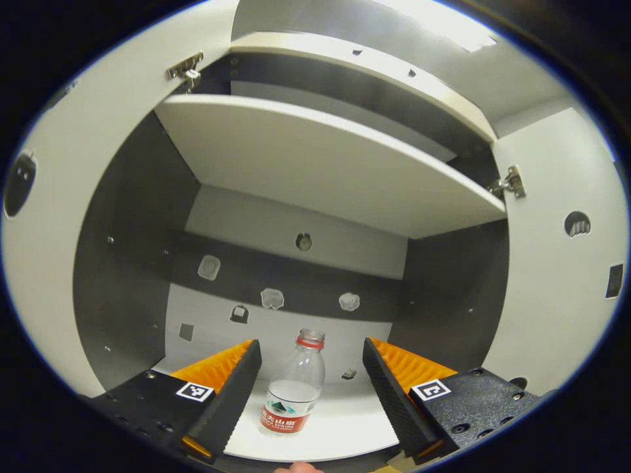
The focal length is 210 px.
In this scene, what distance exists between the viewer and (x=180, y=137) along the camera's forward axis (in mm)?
203

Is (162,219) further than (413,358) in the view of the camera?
Yes

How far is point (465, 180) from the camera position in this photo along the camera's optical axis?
0.657ft

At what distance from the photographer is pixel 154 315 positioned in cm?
26.0

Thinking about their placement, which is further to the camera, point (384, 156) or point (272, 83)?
point (272, 83)

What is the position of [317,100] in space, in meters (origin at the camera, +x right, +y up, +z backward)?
(0.005, 0.263, -0.287)

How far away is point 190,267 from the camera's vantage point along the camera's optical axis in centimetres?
34.1

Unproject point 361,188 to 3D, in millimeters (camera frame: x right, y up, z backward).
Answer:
(64, 76, -281)

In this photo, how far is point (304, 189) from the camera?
0.322 meters

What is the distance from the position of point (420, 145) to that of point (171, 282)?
22.31 inches

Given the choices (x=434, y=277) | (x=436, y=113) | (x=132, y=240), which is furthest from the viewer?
(x=434, y=277)

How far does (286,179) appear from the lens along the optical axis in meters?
0.296

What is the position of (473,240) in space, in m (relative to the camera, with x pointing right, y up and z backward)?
(0.266, -0.005, -0.282)

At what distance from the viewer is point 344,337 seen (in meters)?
0.397

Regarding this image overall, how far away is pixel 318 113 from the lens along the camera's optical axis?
16.4 centimetres

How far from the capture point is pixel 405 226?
39.1 cm

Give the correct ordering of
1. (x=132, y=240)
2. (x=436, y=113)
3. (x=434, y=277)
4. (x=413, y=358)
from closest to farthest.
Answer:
1. (x=413, y=358)
2. (x=132, y=240)
3. (x=436, y=113)
4. (x=434, y=277)

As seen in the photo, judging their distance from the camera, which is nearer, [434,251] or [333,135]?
[333,135]

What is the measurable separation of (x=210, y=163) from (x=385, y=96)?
295 millimetres

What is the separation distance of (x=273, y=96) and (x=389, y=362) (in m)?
0.430

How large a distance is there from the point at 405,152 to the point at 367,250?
28.4 centimetres

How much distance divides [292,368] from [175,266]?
0.983ft

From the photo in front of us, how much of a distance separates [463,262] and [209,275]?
456mm
